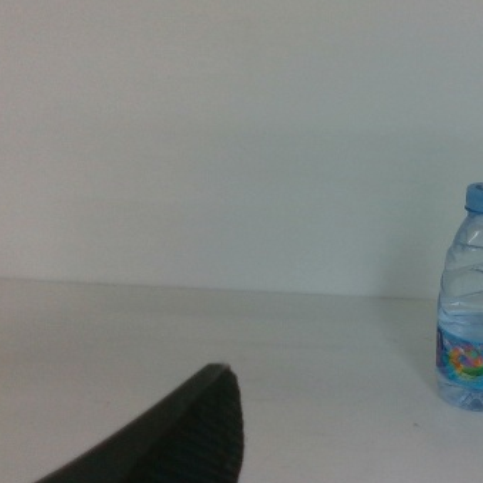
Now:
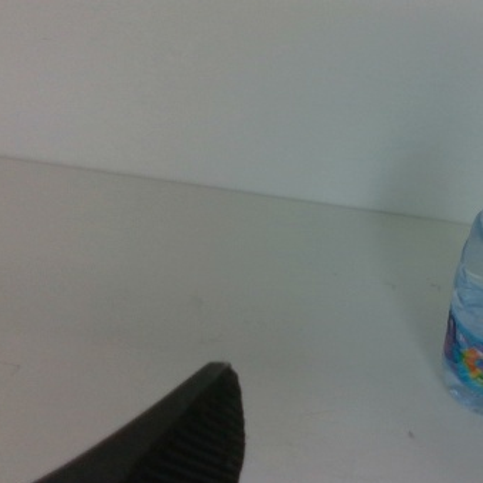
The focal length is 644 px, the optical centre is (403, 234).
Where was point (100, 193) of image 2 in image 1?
[153, 297]
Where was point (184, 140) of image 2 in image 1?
[221, 251]
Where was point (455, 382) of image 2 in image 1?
[446, 383]
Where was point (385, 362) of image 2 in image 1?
[391, 385]
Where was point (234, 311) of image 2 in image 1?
[269, 361]
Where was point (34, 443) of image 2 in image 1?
hidden
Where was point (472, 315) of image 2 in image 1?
[451, 319]
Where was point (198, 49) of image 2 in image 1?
[235, 178]
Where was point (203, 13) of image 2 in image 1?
[240, 152]
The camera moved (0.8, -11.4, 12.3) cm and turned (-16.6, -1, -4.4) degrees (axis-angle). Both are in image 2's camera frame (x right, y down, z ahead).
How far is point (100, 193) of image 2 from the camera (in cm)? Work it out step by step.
Same point in image 1: (153, 297)
Lens distortion: small
Corrected for the turn = (153, 297) rotated by (16.6, 1, 4.4) degrees = (165, 90)
Parallax in y = 90 - 193 = -103 px
Pixels from centre = 90 - 234 = -144 px
Depth = (focal length · move down - pixels from centre · move ahead) / parallax = (644 · (-11.4) - (-144) · 12.3) / (-103) = (-7341.6 - (-1771.2)) / (-103) = -5570.4 / (-103) = 54.1 cm
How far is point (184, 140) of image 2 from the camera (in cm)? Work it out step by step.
Same point in image 1: (221, 251)
Lens distortion: small
Corrected for the turn = (221, 251) rotated by (16.6, 1, 4.4) degrees = (233, 47)
Parallax in y = 47 - 140 = -93 px
Pixels from centre = 47 - 234 = -187 px
Depth = (focal length · move down - pixels from centre · move ahead) / parallax = (644 · (-11.4) - (-187) · 12.3) / (-93) = (-7341.6 - (-2300.1)) / (-93) = -5041.5 / (-93) = 54.2 cm
